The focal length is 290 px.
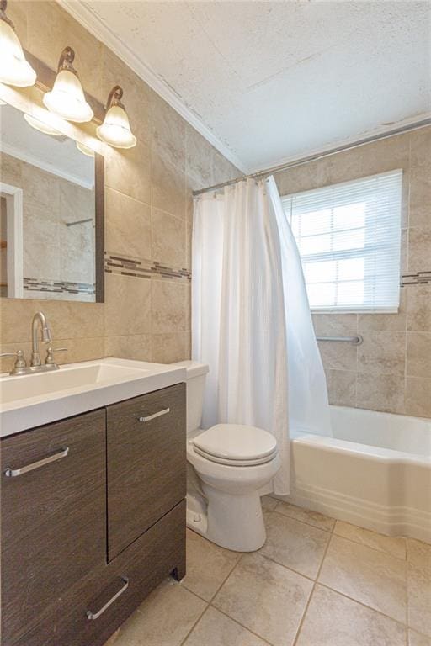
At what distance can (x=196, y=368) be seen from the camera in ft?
5.21

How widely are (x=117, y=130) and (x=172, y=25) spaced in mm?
558

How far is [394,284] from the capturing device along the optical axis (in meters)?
2.08

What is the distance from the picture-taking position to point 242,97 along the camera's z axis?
1.78 m

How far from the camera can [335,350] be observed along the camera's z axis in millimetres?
2307

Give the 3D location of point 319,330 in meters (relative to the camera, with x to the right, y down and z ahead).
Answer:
(0.85, 0.07, 2.36)

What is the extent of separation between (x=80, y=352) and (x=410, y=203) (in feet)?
7.56

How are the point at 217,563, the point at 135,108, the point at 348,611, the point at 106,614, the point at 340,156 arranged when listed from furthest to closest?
the point at 340,156, the point at 135,108, the point at 217,563, the point at 348,611, the point at 106,614

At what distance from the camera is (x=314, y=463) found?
1568 millimetres

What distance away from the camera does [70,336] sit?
1233mm

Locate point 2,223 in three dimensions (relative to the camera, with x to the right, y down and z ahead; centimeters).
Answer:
(-76, -36, 104)

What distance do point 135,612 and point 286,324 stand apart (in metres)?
1.44

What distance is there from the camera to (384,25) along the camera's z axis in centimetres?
134

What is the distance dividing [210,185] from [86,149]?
3.41ft

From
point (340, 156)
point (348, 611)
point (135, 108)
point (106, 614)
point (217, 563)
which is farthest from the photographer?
point (340, 156)

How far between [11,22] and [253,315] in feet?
4.83

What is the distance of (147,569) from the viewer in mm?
963

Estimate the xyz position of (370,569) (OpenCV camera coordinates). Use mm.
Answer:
(646, 1028, 1202)

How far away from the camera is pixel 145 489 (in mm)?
926

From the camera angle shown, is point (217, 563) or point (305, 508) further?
point (305, 508)

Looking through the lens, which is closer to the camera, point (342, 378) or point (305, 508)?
point (305, 508)

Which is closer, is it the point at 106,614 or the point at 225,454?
the point at 106,614

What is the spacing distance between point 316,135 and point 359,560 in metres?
2.60
